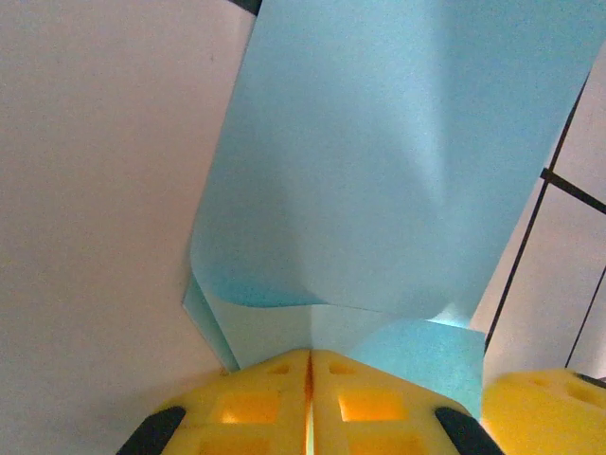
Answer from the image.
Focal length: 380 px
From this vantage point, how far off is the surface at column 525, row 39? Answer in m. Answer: 0.106m
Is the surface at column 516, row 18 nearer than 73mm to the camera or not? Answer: no
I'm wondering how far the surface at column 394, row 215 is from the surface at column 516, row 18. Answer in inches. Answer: 2.6in
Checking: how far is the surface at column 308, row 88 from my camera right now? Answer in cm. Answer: 7.3cm
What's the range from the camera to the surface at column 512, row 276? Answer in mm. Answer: 142mm
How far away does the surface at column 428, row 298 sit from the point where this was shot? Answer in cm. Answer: 11.5cm
